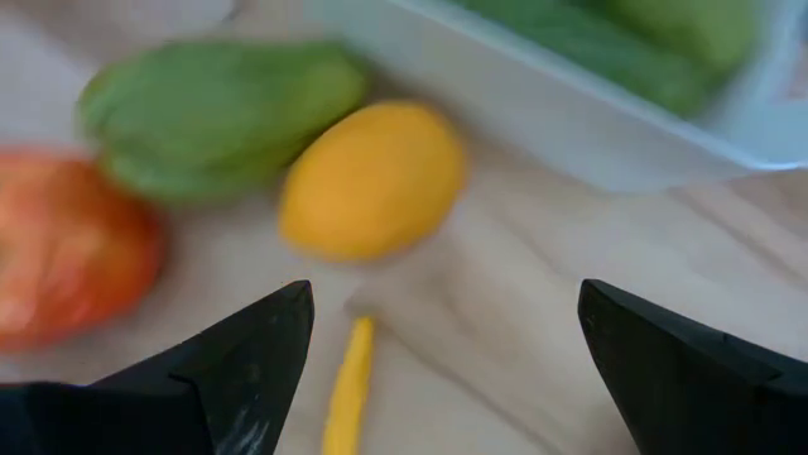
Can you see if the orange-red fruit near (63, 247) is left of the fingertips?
Yes
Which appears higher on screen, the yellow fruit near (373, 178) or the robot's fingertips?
The yellow fruit near (373, 178)
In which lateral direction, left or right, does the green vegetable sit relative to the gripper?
left
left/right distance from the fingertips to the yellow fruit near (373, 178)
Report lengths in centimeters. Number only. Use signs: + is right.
-2.4
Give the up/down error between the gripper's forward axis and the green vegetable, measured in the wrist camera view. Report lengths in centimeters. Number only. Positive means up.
+4.7
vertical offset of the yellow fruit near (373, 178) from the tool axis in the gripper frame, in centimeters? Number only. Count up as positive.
+2.2
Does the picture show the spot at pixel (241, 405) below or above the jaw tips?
Below
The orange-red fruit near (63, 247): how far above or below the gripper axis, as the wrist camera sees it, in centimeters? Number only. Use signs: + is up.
+0.3
